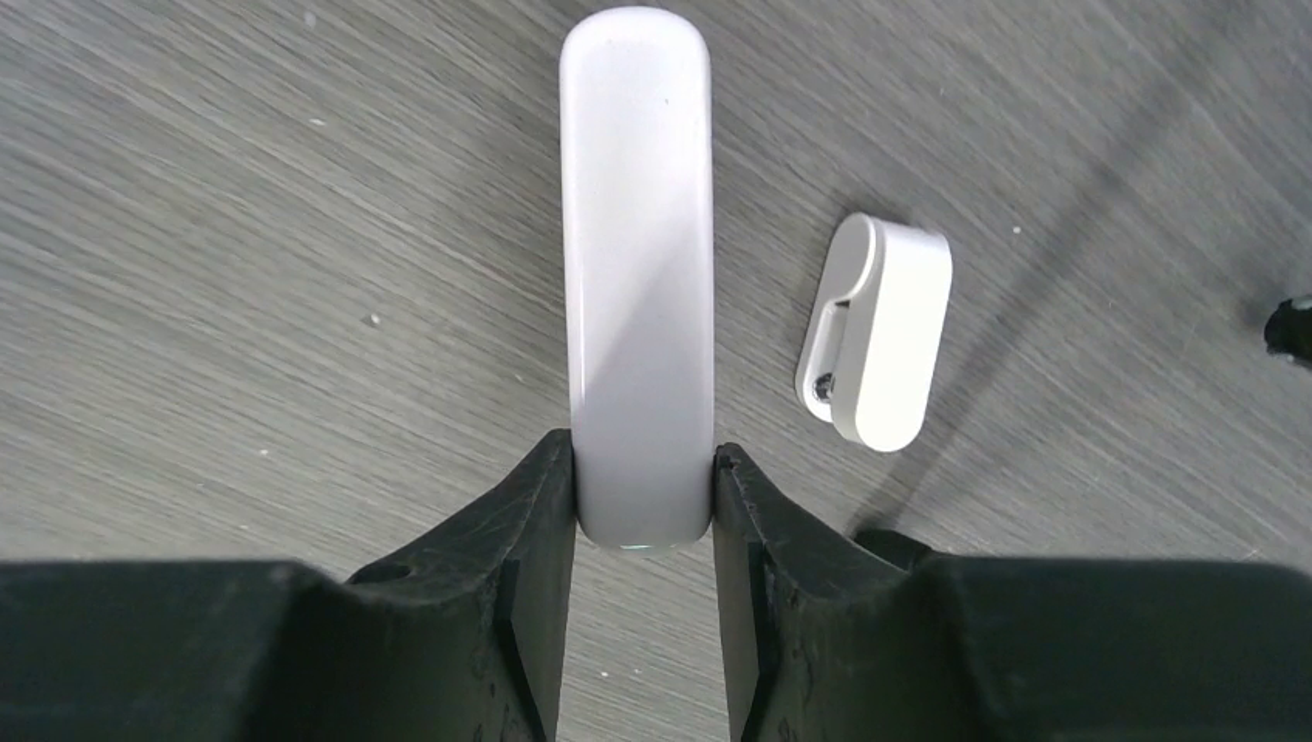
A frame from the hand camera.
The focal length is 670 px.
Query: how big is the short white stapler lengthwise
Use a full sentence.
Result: Measured end to end, the short white stapler is approximately 6.3 centimetres.
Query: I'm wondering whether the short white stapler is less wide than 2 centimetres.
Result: Nope
